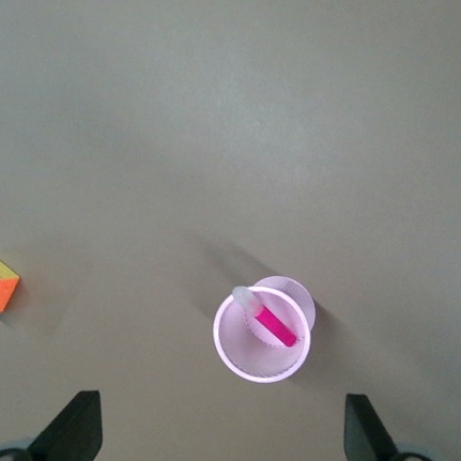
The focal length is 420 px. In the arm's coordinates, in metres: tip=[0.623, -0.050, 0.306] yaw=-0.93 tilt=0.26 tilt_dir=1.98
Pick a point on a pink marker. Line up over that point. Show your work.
Pink marker: pixel (249, 302)
Going straight down, the gripper lands at: (303, 314)
Offset right in the picture ≈ -0.041 m
Offset up in the picture ≈ 0.019 m
Picture right, in the arm's axes = (cos(yaw), sin(yaw)) = (cos(-0.93), sin(-0.93)) = (0.598, -0.802)
Picture up, in the arm's axes = (-sin(yaw), cos(yaw)) = (0.802, 0.598)
Move = offset right · picture right + offset up · picture up = -0.041 · (0.598, -0.802) + 0.019 · (0.802, 0.598) = (-0.009, 0.044) m
Goal = tip + move = (0.623, -0.050) + (-0.009, 0.044) = (0.614, -0.006) m
Length of the move = √((-0.009)² + 0.044²) = 0.045 m
Already lined up (within 0.02 m)? 0.045 ≥ 0.02, so no
